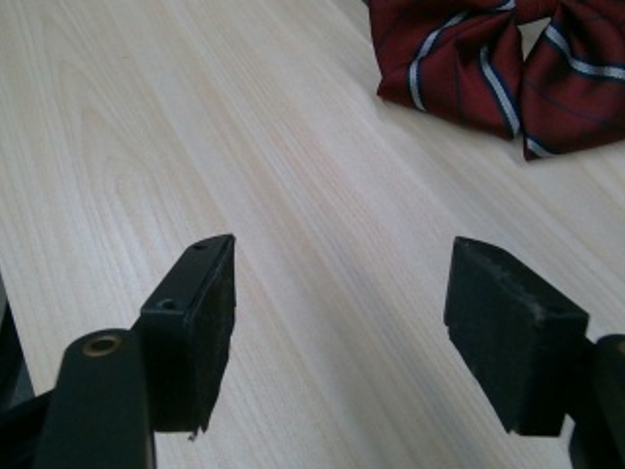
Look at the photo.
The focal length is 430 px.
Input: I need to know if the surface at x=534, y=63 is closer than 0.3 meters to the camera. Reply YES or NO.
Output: YES
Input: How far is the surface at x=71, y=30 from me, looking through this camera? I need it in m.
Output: 0.252 meters
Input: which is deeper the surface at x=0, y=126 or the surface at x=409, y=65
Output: The surface at x=0, y=126
